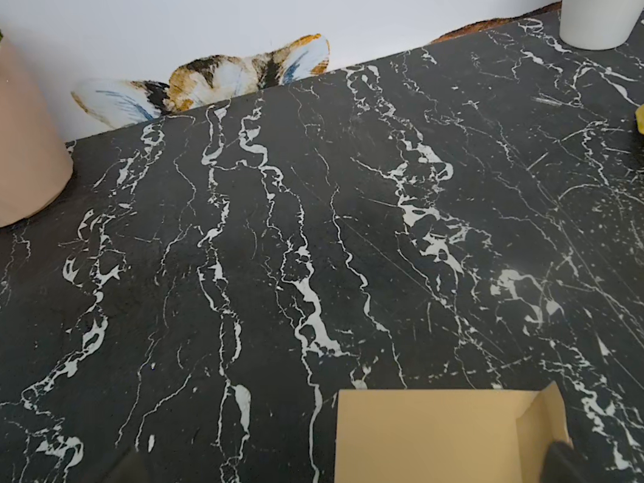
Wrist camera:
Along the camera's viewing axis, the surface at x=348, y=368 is 24.1 cm out.
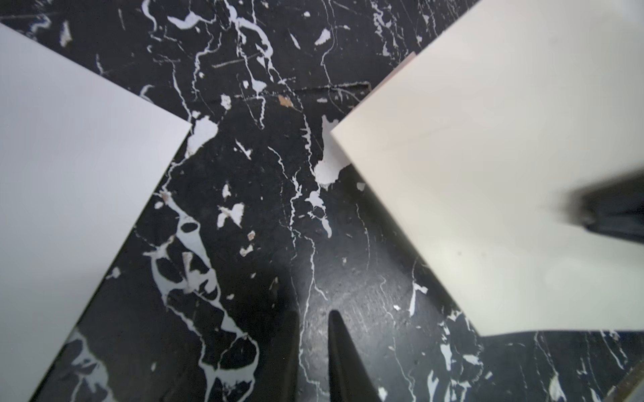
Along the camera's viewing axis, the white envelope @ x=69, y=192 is 9.7 cm out.
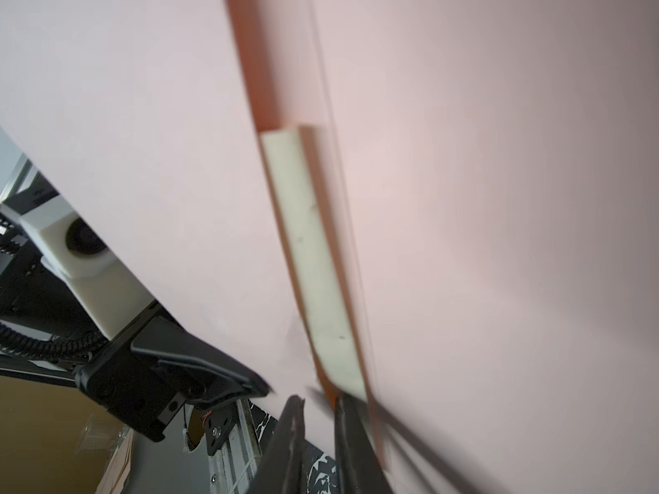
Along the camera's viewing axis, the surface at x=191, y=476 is 41.5 cm out.
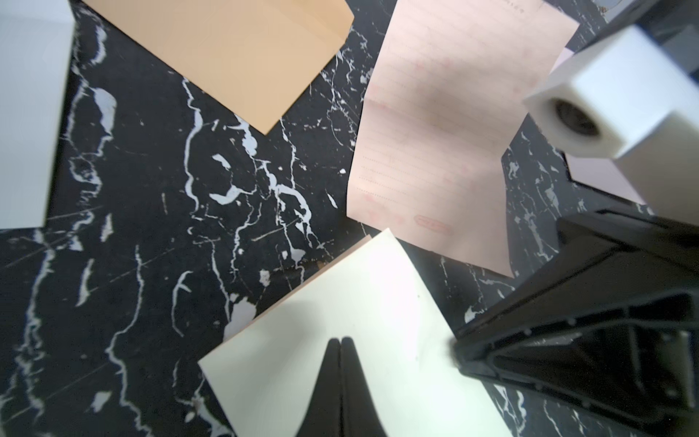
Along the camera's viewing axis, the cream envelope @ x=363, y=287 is 11.4 cm out.
